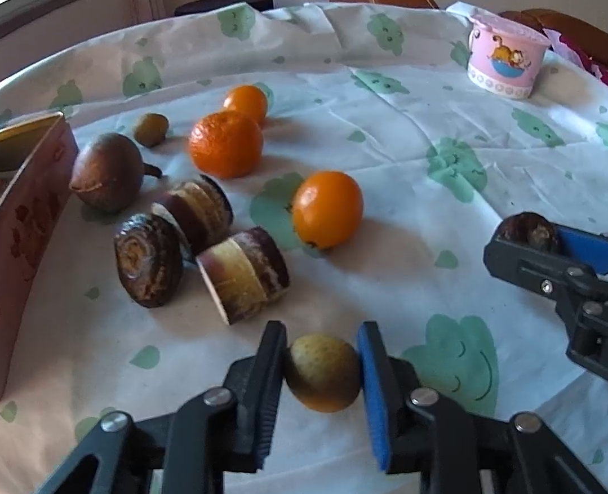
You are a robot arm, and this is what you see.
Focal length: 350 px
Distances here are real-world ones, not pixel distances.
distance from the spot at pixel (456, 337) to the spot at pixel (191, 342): 116 millimeters
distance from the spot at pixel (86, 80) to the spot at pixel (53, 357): 310 millimeters
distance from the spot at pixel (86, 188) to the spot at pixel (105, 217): 29 millimeters
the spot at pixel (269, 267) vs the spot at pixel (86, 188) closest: The spot at pixel (269, 267)
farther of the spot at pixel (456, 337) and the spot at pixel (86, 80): The spot at pixel (86, 80)
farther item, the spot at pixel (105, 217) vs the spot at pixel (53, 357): The spot at pixel (105, 217)
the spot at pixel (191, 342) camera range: 138 millimeters
